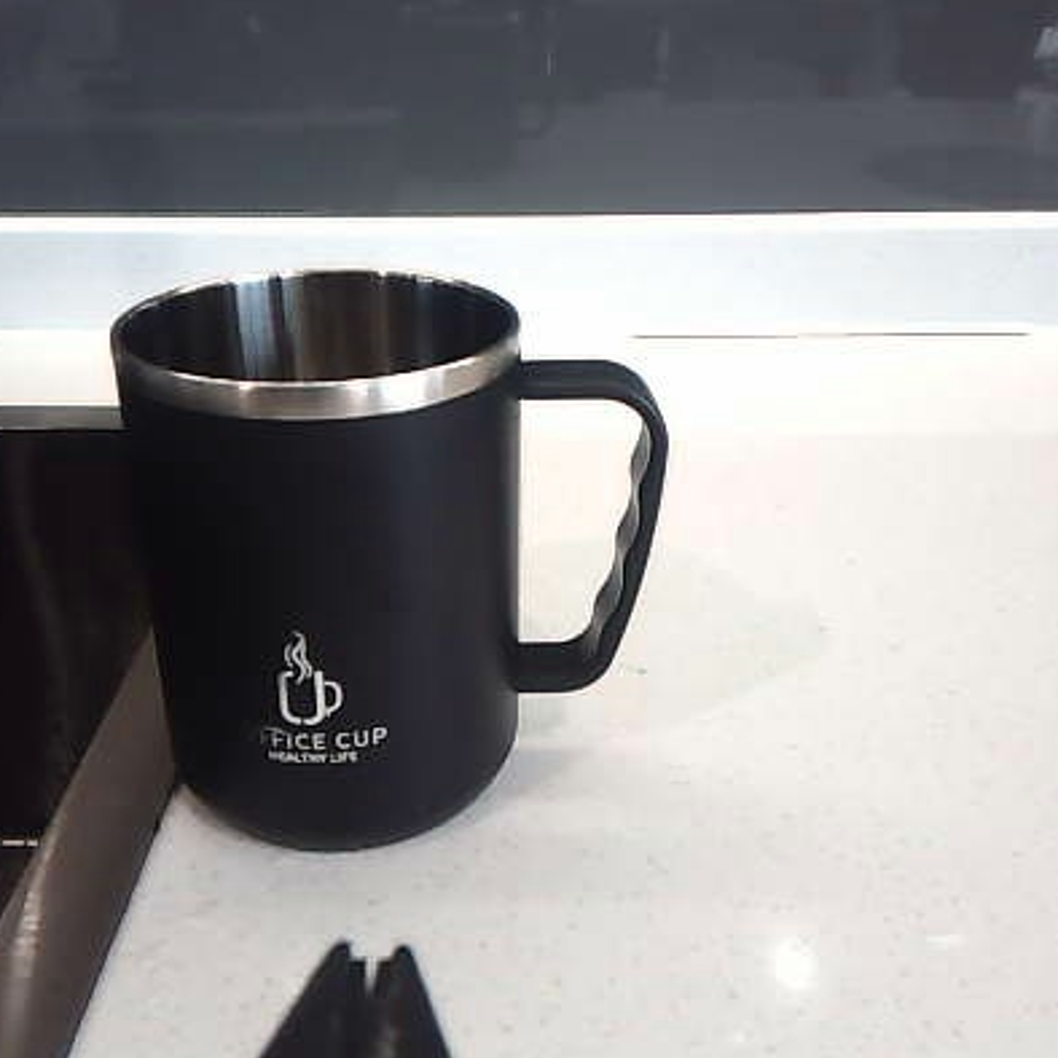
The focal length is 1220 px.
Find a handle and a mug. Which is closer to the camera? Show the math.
Handle: pixel (549, 667), depth ≈ 28.2 cm
Mug: pixel (318, 417), depth ≈ 21.8 cm
Depths: 21.8 < 28.2
Closer: mug
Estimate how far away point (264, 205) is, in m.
0.600
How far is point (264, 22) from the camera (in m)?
0.564
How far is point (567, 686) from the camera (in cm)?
28.4
